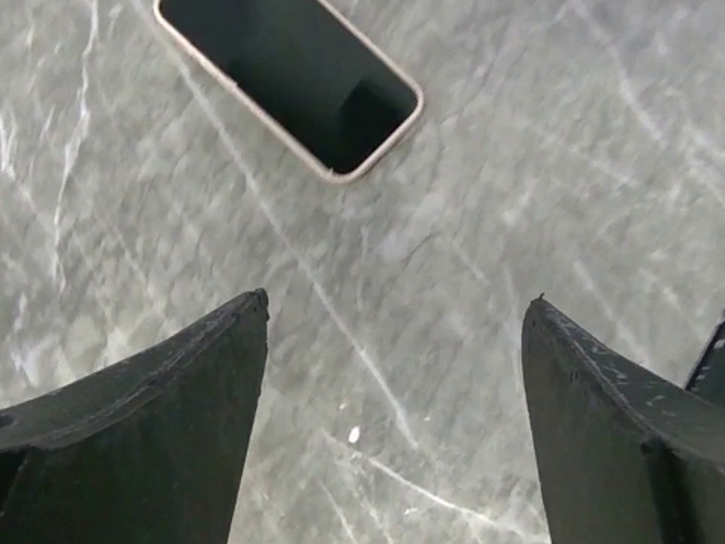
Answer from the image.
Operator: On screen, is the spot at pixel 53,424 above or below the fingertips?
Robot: Below
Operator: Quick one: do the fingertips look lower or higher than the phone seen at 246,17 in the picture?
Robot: Lower
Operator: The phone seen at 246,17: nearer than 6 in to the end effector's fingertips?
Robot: No
